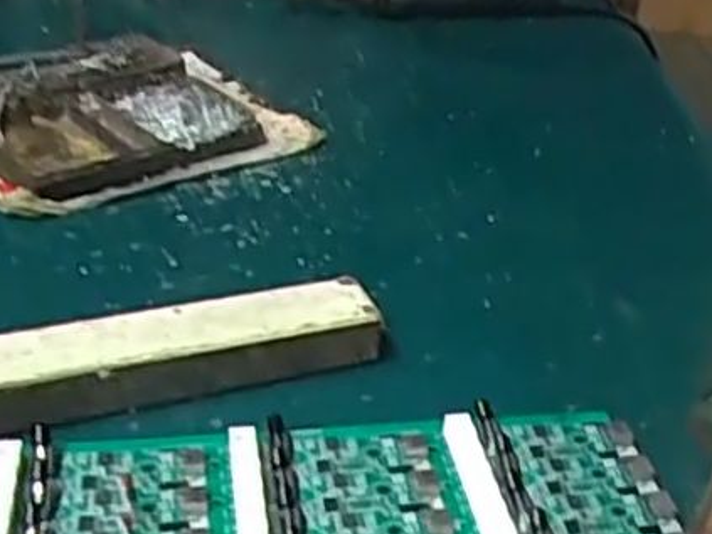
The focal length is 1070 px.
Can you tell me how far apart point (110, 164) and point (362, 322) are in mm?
148

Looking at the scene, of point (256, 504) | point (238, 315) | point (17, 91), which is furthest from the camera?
point (17, 91)

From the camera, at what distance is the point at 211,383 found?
336mm

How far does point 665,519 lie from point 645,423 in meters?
0.052

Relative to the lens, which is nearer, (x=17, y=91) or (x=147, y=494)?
(x=147, y=494)

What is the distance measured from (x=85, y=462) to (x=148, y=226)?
14.5 cm

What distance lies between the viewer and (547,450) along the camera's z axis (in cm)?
31.7

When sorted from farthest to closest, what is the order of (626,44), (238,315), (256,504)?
(626,44) → (238,315) → (256,504)

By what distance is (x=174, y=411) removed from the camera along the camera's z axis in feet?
1.076

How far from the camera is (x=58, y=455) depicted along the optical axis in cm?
30.2

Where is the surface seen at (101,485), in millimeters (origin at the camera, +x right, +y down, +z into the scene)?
(-69, 59, 294)

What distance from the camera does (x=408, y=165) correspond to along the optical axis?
1.626 feet

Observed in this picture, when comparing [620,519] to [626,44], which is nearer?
[620,519]

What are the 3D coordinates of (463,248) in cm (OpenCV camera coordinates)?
(4.4, -0.7, 43.3)

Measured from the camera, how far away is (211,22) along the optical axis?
684 millimetres

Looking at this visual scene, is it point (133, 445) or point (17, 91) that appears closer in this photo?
point (133, 445)

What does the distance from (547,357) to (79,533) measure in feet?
0.555

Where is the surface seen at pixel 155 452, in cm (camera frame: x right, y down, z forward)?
(-5.7, 5.3, 30.7)

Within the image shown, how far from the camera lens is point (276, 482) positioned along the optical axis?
29.4cm

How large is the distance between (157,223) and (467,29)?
0.316 metres

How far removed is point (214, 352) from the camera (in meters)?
0.332

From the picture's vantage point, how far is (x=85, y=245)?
0.412m

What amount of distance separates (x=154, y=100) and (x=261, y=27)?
0.182 metres
